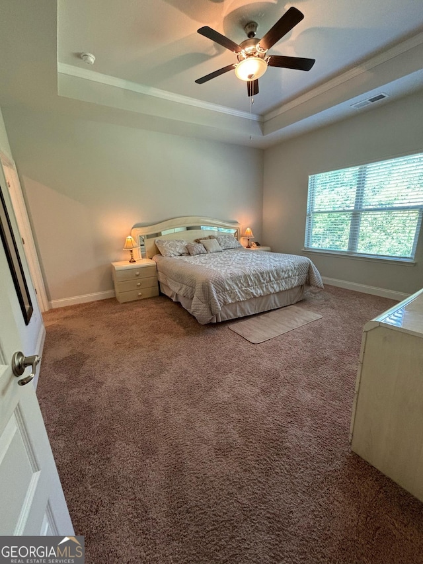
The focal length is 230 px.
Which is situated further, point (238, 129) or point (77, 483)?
point (238, 129)

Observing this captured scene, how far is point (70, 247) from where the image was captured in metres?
3.58

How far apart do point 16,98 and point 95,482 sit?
394 centimetres

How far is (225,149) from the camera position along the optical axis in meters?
4.65

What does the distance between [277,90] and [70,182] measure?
3264mm

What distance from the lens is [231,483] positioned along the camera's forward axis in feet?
3.93

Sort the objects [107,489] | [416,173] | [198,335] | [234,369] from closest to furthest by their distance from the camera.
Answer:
[107,489] → [234,369] → [198,335] → [416,173]

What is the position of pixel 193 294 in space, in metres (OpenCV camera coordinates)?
(-0.22, 0.15, 2.85)

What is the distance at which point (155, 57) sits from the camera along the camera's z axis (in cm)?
255

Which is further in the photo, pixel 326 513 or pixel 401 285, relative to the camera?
pixel 401 285

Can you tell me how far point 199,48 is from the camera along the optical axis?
2.44 meters

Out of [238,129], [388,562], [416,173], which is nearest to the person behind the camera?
[388,562]

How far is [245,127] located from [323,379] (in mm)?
4141

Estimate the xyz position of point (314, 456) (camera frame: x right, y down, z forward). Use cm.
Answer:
(58, 98, 132)

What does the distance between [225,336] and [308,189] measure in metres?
3.43

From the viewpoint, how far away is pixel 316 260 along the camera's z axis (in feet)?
14.9

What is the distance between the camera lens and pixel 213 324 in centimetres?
288

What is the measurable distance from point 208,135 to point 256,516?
4.85 m

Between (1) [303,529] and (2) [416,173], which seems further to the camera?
(2) [416,173]

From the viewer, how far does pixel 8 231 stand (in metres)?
2.07

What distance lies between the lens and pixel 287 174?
4738mm

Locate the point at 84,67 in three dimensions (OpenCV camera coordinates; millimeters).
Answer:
(-1472, -2485, 2697)

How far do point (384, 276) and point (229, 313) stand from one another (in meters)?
2.57
